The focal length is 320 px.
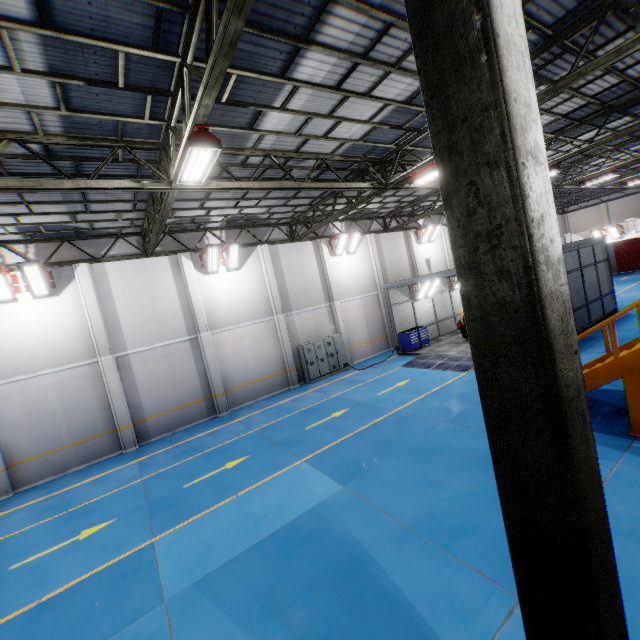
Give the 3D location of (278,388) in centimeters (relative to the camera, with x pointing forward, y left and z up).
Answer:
(1742, 226, -373)

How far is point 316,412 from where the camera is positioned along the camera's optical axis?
13.1 metres

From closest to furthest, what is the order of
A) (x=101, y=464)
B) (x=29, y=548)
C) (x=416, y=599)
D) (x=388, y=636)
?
1. (x=388, y=636)
2. (x=416, y=599)
3. (x=29, y=548)
4. (x=101, y=464)

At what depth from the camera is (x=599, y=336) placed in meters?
14.8

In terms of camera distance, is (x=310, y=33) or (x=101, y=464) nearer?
(x=310, y=33)

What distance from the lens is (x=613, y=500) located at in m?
5.57

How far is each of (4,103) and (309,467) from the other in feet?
33.2

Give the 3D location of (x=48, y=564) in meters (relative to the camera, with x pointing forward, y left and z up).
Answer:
(7.25, 6.15, -5.54)

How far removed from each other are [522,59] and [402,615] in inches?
242

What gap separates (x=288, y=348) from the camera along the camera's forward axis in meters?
17.6

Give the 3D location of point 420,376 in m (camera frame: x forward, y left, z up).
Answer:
(14.81, -4.65, -2.62)

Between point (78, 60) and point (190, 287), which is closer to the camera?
point (78, 60)

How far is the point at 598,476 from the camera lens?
74.7 inches

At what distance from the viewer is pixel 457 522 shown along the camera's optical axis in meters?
5.86

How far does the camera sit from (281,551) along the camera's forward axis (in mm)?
6102

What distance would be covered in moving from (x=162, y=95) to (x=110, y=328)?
10373 millimetres

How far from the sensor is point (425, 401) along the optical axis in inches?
463

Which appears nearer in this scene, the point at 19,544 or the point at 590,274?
the point at 19,544

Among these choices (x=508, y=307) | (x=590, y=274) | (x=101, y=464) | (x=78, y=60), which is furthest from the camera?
(x=590, y=274)

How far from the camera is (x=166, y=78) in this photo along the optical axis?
601 centimetres

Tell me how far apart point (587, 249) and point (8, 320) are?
86.8ft

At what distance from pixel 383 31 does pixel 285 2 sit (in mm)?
2012

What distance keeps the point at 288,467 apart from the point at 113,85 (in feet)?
31.4
